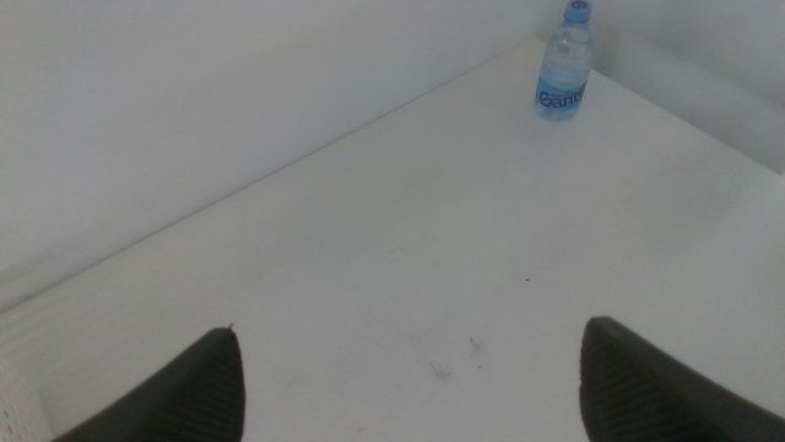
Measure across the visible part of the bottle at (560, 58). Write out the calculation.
Actual size ≈ 6.2 cm
Edge pixels: (545, 54), (590, 66)
Apparent size = √((590 - 545)² + (66 - 54)²) = 47 px
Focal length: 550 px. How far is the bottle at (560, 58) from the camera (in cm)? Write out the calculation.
Depth = focal length · actual size / apparent size = 550 · 6.2 / 47 = 72.6 cm
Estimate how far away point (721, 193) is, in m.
0.693
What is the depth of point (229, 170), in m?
0.717
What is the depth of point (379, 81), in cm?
78.8
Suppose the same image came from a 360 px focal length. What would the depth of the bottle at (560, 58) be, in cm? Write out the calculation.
Depth = focal length · actual size / apparent size = 360 · 6.2 / 47 = 47.5 cm
